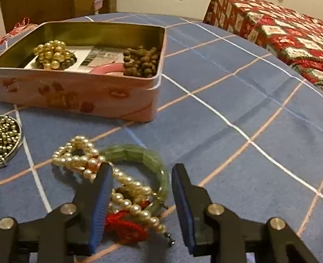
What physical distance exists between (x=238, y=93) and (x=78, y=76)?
0.19 meters

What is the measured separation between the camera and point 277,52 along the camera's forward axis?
0.50 meters

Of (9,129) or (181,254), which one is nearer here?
(181,254)

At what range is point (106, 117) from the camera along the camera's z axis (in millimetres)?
202

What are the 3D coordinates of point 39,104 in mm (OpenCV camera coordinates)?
(-129, -28, 197)

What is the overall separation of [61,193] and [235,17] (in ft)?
3.30

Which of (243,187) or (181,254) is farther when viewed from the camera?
(243,187)

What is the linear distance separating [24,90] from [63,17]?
112.9 cm

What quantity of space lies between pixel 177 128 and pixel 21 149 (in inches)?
5.89

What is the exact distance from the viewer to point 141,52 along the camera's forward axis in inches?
9.19

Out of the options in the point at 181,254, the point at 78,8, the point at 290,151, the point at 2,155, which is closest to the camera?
the point at 181,254

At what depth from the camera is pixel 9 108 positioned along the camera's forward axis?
0.19 meters

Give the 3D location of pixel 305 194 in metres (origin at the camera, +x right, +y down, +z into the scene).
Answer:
(0.132, 0.059, 0.154)

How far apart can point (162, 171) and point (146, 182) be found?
0.01 metres

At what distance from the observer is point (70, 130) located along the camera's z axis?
18.5 cm

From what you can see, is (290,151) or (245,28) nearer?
(290,151)

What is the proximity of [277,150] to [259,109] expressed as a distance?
0.06 metres

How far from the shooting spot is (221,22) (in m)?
1.07

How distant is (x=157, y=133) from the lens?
19.6 centimetres

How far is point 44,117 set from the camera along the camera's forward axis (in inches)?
7.58

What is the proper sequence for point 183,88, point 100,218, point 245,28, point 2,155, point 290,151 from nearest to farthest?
point 100,218 → point 2,155 → point 290,151 → point 183,88 → point 245,28

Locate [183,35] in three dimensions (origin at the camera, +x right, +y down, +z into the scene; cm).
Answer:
(4.5, -17.8, 36.8)

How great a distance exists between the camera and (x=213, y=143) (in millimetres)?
193
